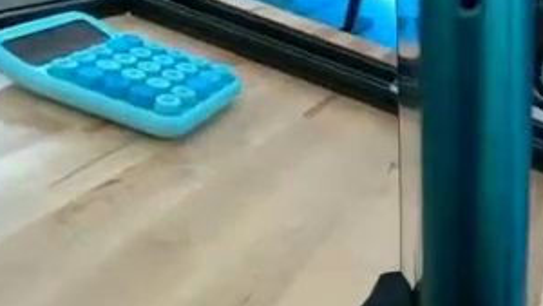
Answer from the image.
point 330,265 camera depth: 0.34 m.
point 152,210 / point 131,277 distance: 0.06 m.
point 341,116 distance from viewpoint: 0.52 m.
